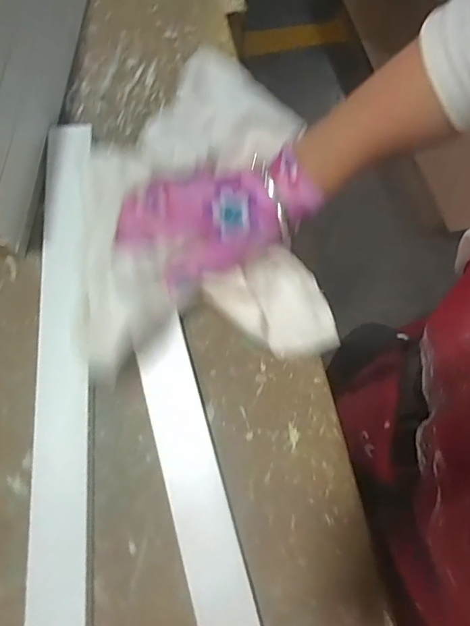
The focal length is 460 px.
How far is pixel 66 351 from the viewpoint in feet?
1.174

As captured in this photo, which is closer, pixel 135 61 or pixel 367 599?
pixel 367 599

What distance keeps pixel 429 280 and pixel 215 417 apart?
1262 mm

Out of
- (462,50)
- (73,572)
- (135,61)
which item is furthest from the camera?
(135,61)

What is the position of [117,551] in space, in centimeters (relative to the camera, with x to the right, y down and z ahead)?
(-8.4, 17.1, 33.2)

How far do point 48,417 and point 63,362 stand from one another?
4.2cm

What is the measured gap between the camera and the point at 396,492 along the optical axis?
0.937 feet

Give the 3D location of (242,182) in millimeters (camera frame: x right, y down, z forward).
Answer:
(5, -100, 354)

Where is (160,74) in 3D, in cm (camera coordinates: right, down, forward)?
(-7.8, -24.9, 48.4)

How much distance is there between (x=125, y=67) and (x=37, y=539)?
44.7 cm

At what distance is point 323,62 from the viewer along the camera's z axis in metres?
1.669

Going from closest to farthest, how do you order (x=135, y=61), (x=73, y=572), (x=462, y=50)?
(x=462, y=50), (x=73, y=572), (x=135, y=61)

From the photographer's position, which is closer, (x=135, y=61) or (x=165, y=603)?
(x=165, y=603)

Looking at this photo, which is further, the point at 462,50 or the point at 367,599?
the point at 367,599

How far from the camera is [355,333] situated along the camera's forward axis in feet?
1.138

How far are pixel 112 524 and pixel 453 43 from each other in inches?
15.46

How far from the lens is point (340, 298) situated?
154.5 centimetres

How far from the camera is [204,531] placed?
32.4cm

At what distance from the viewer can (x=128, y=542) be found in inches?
13.16

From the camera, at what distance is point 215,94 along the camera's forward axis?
0.397 metres

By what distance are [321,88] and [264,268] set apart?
159.6 centimetres

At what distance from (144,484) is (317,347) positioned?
0.173 metres

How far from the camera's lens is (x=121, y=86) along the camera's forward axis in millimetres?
478
